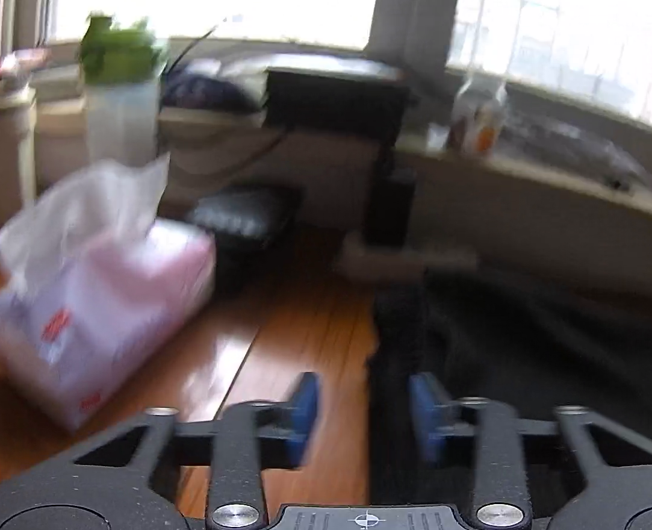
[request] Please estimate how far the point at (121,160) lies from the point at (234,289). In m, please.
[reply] Straight line: 0.175 m.
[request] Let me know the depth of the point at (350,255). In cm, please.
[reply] Estimated at 39.8 cm.
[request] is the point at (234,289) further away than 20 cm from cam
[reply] yes
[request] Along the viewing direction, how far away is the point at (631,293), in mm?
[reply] Its depth is about 449 mm.
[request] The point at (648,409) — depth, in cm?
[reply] About 26.3 cm.
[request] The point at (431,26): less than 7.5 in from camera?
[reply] no
